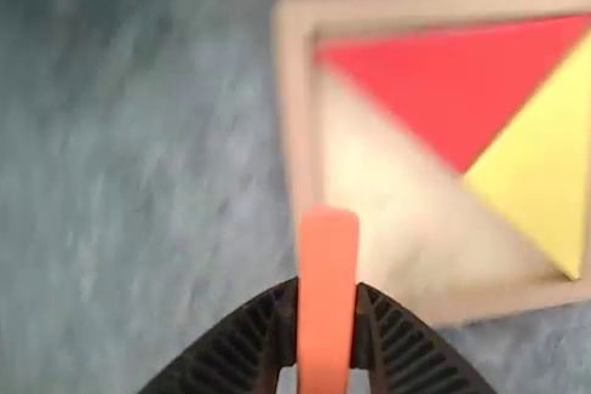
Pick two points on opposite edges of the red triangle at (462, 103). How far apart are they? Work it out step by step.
Actual size ≈ 4.8 cm
Endpoints: (455, 28), (469, 167)
Size in the image = √((469 − 455)² + (167 − 28)²) = 140 px
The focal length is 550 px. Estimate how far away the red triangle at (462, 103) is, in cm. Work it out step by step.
Depth = focal length × actual size / size in the image = 550 × 4.8 / 140 = 18.9 cm
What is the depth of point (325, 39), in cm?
18.2
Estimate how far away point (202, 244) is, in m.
0.201
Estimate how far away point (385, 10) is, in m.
0.179
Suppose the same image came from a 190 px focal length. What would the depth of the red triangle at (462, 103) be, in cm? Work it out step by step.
Depth = focal length × actual size / size in the image = 190 × 4.8 / 140 = 6.5 cm
